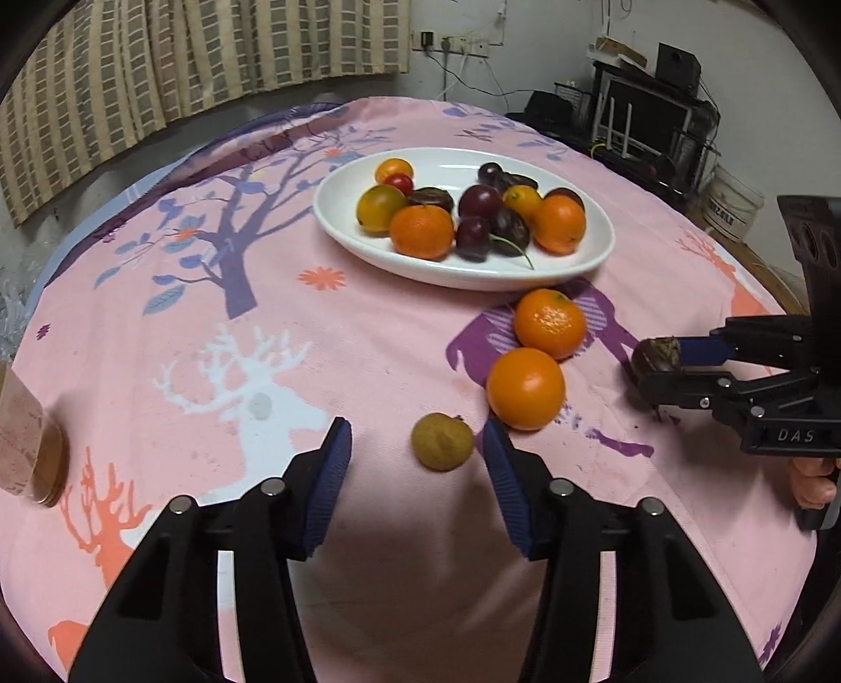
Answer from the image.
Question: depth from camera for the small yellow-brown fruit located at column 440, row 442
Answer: 12.6 centimeters

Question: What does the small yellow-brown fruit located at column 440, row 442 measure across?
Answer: 2.8 centimeters

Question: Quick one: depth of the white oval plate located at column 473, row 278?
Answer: 17.1 centimeters

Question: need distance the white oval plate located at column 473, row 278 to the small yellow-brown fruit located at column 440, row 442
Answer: 9.0 centimeters

